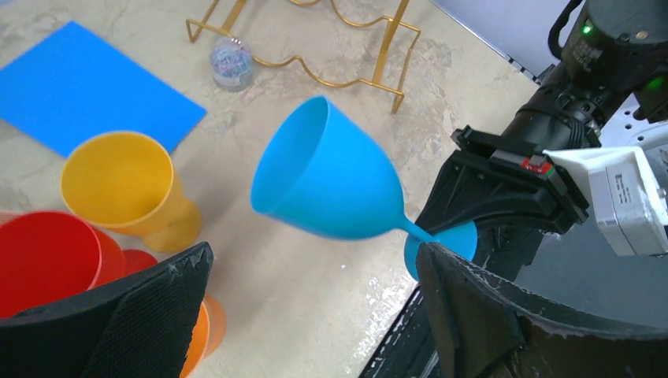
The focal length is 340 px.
Prompt: right of the claw: the orange cup at (x=200, y=346)?
Response: No.

Prompt: Does the red cup at (x=61, y=257) sit on the left-hand side of the gripper in this picture?
Response: Yes.

Prompt: How far left or right of the fingertips is the yellow cup at (x=121, y=188)?
Response: 8.1 in left.

Prompt: How far must the end effector move forward until its tips are level with the red cup at (x=61, y=257)?
Response: 2.6 in.

